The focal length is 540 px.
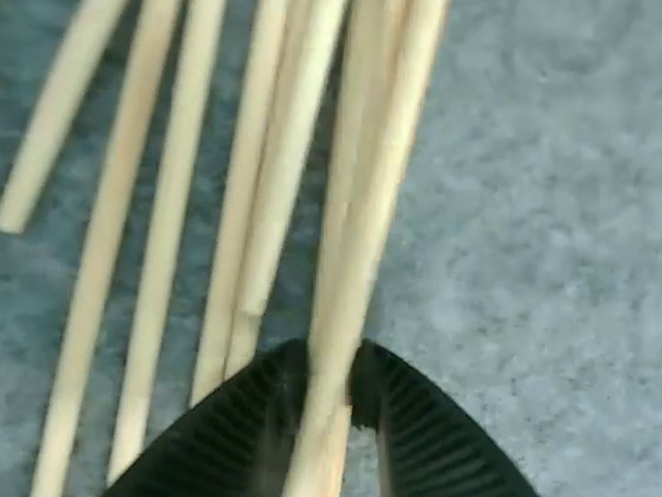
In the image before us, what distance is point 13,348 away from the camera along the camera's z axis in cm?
14.6

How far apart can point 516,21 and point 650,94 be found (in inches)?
1.70

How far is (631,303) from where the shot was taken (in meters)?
0.154

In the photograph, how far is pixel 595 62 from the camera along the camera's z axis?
0.477ft

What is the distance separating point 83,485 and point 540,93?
164 millimetres

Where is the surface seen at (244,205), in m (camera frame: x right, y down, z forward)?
(-0.022, -0.011, 0.142)

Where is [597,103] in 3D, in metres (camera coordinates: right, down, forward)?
(0.073, -0.040, 0.147)

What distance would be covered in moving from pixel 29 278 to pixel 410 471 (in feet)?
0.359

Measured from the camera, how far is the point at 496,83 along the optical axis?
0.145 m

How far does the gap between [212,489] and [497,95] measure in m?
0.117

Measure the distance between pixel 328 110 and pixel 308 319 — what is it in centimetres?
5.7

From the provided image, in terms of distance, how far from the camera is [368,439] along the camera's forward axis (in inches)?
6.03

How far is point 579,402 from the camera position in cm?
15.7

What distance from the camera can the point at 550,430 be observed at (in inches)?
6.21

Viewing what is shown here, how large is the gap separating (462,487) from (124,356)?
0.325ft

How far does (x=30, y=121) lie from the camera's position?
0.139m

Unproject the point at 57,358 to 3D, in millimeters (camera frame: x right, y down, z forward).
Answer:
(-72, 29, 147)

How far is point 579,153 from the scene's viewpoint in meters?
0.148
